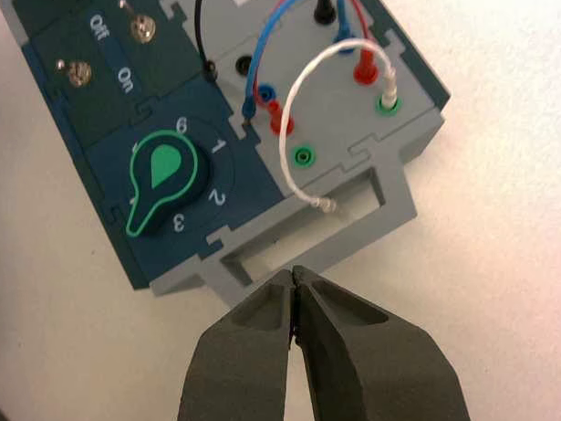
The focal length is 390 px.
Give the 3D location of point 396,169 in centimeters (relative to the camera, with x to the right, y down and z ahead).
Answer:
(6.6, -2.3, 22.2)

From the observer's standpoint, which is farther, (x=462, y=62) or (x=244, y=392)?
(x=462, y=62)

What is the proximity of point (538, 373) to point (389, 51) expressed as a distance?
0.239 m

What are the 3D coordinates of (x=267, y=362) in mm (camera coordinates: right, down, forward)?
(-2, 28, 72)

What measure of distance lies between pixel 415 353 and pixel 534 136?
27.6 centimetres

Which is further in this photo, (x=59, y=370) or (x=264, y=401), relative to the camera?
(x=59, y=370)

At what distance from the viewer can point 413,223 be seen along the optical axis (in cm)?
29.6

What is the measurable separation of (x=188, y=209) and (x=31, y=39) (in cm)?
18.0

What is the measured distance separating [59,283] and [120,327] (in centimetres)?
7.3

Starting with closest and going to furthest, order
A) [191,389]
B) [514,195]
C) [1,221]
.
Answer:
[191,389] < [514,195] < [1,221]

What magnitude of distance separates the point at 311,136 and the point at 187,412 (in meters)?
0.186

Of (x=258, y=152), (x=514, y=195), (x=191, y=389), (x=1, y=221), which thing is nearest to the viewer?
(x=191, y=389)

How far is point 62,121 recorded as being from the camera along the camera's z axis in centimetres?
26.5

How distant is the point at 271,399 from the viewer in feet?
0.227

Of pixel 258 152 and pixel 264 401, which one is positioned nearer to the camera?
pixel 264 401

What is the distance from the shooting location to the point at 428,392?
71 mm

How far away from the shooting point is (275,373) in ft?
0.232

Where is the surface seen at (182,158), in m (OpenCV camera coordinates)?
(-0.057, -0.030, 0.223)

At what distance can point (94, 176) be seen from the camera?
0.832 ft

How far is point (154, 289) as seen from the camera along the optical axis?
23.8cm

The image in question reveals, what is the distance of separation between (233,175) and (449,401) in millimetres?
186

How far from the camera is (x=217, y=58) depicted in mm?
248

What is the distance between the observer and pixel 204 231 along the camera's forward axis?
23.7 centimetres
